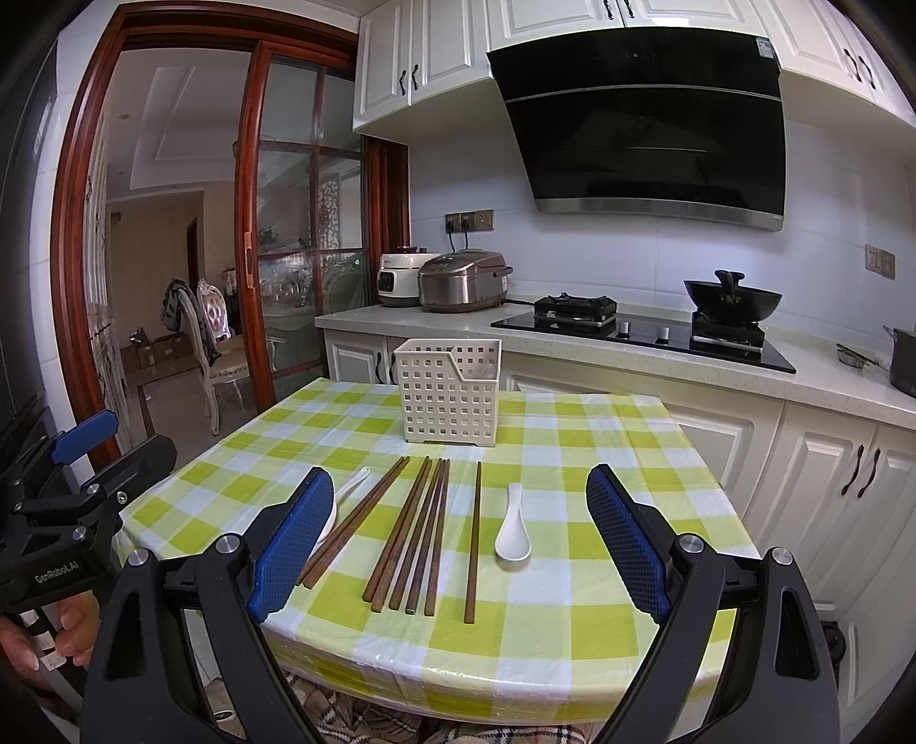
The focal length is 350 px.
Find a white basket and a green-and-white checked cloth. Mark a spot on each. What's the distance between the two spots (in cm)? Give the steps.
White basket: pixel (446, 380), depth: about 49.8 cm
Green-and-white checked cloth: pixel (558, 641), depth: about 21.6 cm
Offset across the image: about 22.8 cm
Depth offset = 49.8 - 21.6 = 28.2 cm
Distance = sqrt(offset across the image^2 + depth offset^2) = sqrt(22.8^2 + 28.2^2) = 36.3 cm
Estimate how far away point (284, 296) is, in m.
1.342
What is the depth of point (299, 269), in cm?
137.7
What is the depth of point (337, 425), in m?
0.607
